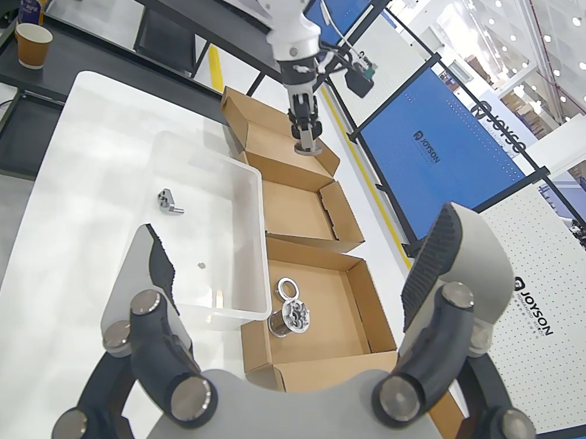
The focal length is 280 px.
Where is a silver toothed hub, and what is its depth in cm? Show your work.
Location: (292, 317)
Edge pixels: (284, 302), (291, 331)
Size in the image = √((291 - 284)² + (331 - 302)²) = 30 px
Actual size ≈ 4.8 cm
Depth = focal length · actual size / size in the image = 280 · 4.8 / 30 = 44.8 cm
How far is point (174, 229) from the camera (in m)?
0.457
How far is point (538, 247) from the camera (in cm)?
188.0
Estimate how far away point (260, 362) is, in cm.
38.6
